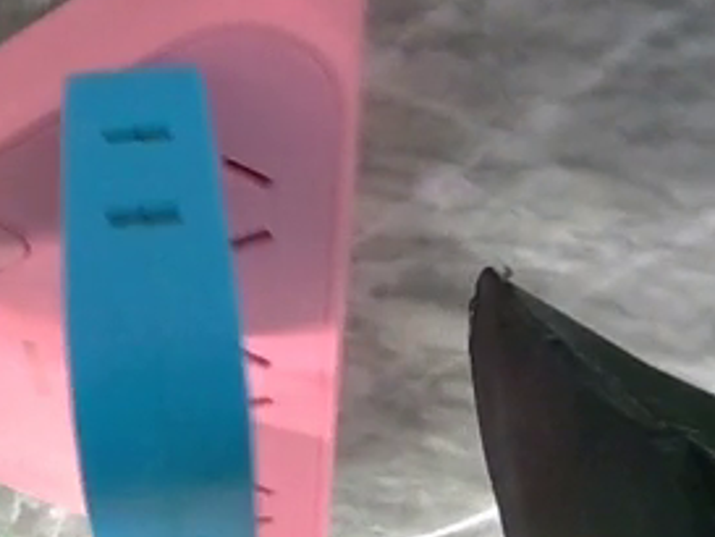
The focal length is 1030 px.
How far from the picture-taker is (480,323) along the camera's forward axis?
15.0 centimetres

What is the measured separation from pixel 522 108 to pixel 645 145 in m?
0.019

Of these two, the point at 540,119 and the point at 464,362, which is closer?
the point at 540,119

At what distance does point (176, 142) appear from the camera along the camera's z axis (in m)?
0.108

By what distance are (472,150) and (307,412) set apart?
5.4cm

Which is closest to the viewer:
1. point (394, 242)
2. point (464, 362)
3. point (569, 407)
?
point (569, 407)

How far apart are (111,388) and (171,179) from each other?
0.93 inches

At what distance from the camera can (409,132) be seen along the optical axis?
172 millimetres

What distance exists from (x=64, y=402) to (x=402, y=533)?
0.114 metres

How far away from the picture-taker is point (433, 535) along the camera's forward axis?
0.267 metres

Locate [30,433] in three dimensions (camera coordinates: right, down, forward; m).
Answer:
(-0.062, 0.031, 0.193)

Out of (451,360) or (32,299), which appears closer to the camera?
(32,299)

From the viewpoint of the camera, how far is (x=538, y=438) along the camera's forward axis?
123 millimetres

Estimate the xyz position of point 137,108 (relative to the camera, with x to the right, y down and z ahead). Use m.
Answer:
(-0.025, -0.018, 0.112)

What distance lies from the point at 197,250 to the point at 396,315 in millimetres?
111

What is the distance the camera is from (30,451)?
0.197 meters

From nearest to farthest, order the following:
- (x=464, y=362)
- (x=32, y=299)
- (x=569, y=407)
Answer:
1. (x=569, y=407)
2. (x=32, y=299)
3. (x=464, y=362)

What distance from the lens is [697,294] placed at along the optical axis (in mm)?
186

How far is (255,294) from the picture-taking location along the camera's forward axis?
0.161m

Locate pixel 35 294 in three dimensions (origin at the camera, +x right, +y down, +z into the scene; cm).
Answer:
(-5.2, 0.4, 16.3)

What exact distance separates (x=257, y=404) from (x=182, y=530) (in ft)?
0.274

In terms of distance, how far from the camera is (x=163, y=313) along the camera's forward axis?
0.094m

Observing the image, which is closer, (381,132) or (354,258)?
(381,132)
